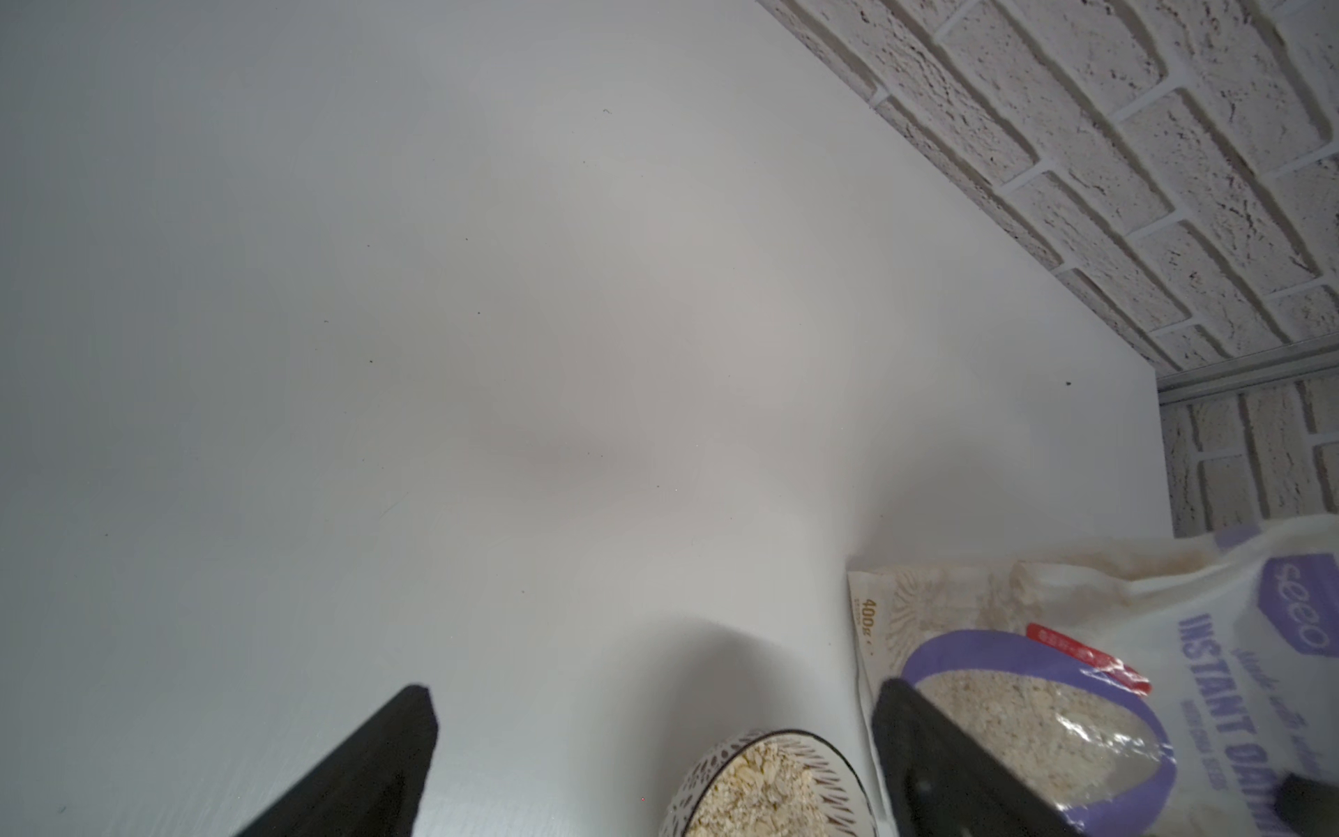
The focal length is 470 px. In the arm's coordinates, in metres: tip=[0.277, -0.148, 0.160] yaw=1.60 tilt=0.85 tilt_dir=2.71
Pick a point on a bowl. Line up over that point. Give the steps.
Bowl: pixel (844, 803)
Spot straight below the gripper: (519, 620)
Gap right in the image ≈ 0.151 m
Gap up in the image ≈ -0.081 m
Image right, in the arm's axes = (cos(yaw), sin(yaw)) = (cos(1.60), sin(1.60)) = (-0.029, 1.000)
Image up, in the arm's axes = (-sin(yaw), cos(yaw)) = (-1.000, -0.029)
Move = gap right × image right + gap up × image up = 0.151 × (-0.029, 1.000) + (-0.081) × (-1.000, -0.029) = (0.077, 0.153) m
Goal = tip + move = (0.277, -0.148) + (0.077, 0.153) = (0.354, 0.005) m
Distance to move = √(0.077² + 0.153²) = 0.171 m
Lined up before the move (within 0.02 m)? 0.171 ≥ 0.02, so no
